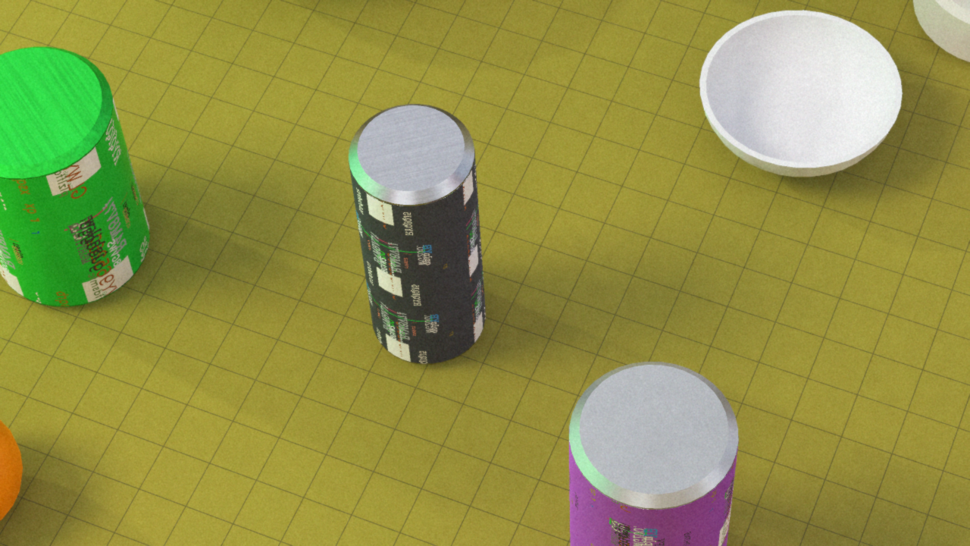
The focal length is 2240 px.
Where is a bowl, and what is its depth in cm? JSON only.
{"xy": [800, 92], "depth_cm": 110.9}
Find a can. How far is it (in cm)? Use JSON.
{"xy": [64, 182], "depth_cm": 97.9}
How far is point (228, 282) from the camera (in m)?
1.063
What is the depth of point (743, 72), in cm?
110.8
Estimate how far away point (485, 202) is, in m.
1.084
